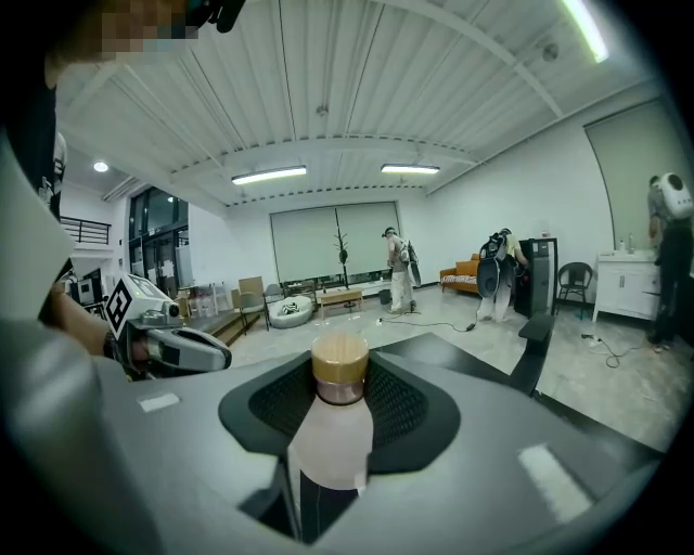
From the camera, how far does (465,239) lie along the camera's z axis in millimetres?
3326

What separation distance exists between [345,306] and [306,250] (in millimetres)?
1706

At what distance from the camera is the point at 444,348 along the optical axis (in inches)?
17.17

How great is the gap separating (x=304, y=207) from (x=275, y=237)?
105.2 centimetres

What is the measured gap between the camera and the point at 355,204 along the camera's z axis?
4.143m

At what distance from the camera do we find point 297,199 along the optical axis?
3810 millimetres

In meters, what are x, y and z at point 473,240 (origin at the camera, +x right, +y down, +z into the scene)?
(2.856, -0.794, 3.117)

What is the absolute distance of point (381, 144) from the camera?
2.072 m

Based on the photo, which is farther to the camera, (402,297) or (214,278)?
(214,278)

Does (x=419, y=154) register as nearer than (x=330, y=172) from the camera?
Yes

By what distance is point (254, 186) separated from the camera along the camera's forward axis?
2896 millimetres

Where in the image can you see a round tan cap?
[341, 356]

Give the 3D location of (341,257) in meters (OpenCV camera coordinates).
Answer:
(-0.128, -0.422, 3.842)

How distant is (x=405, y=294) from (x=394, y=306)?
293mm

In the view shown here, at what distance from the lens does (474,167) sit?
258.5cm

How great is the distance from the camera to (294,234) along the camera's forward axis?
4.015 m

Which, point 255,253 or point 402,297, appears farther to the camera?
point 255,253

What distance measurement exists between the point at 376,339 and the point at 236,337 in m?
2.374
